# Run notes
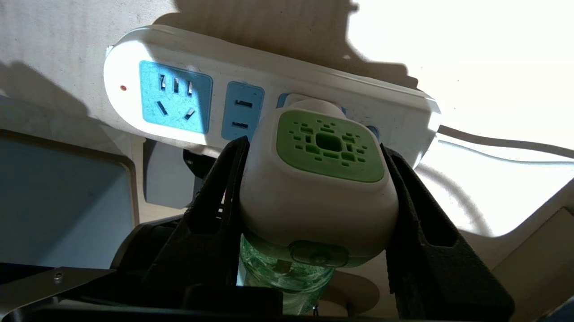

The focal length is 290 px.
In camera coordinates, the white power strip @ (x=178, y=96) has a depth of 14.1 cm.
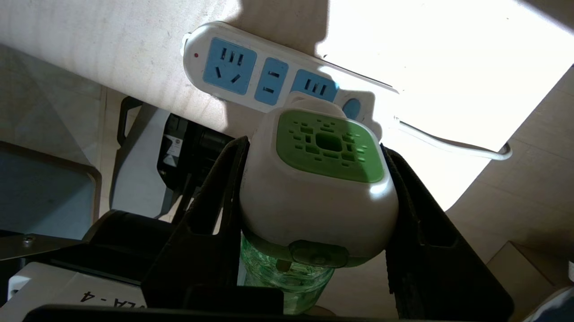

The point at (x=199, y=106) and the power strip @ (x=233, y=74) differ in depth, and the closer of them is the power strip @ (x=233, y=74).
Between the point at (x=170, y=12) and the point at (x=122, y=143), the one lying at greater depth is the point at (x=122, y=143).
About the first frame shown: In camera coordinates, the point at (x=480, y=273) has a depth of 6.6 cm.
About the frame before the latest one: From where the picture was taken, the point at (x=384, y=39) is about 16.8 cm away.
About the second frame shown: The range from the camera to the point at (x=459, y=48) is 23.6 cm.
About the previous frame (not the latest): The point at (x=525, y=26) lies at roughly 15.9 cm from the camera.
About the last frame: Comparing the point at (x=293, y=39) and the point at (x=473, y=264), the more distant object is the point at (x=293, y=39).
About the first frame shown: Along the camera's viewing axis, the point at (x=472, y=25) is 16.1 cm out.
